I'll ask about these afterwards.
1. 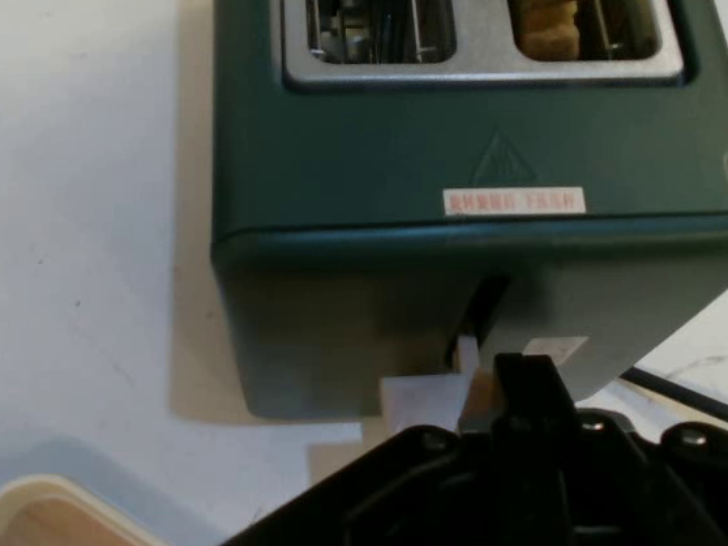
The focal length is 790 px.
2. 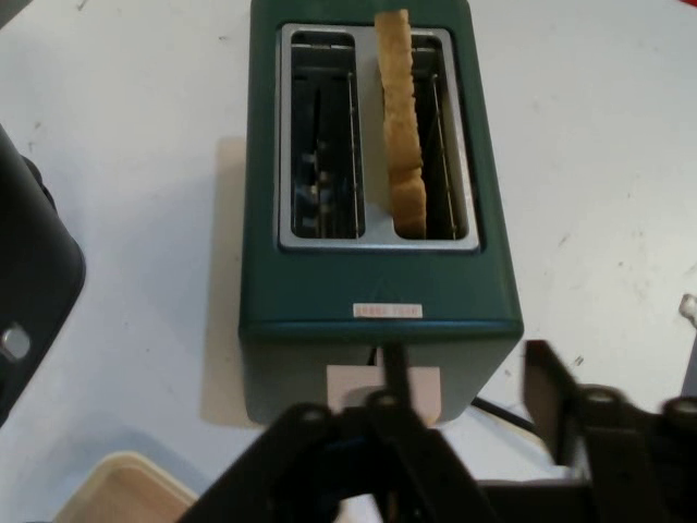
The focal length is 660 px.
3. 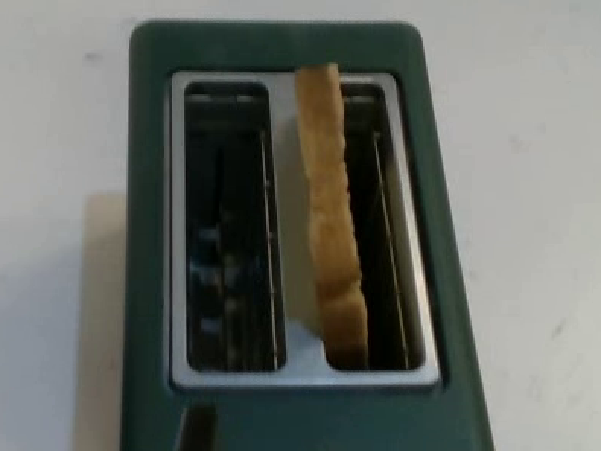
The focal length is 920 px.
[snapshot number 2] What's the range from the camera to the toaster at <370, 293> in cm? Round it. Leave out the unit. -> 29
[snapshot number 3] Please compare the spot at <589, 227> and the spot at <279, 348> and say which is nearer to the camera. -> spot at <279, 348>
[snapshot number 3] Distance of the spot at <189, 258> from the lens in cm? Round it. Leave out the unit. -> 34
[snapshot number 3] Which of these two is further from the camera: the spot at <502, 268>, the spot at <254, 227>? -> spot at <502, 268>
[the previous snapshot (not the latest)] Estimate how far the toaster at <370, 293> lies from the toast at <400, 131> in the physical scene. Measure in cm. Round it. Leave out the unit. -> 7
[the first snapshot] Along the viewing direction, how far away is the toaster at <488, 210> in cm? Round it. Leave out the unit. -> 17
